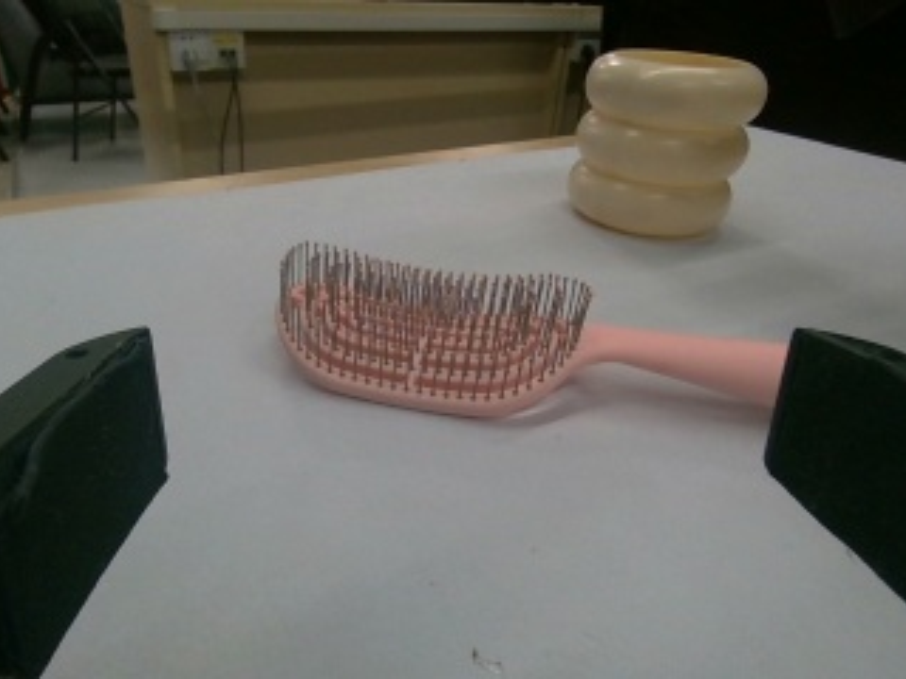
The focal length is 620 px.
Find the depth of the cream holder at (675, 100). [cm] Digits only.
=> 33.9
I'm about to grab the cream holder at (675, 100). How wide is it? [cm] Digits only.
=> 10.0
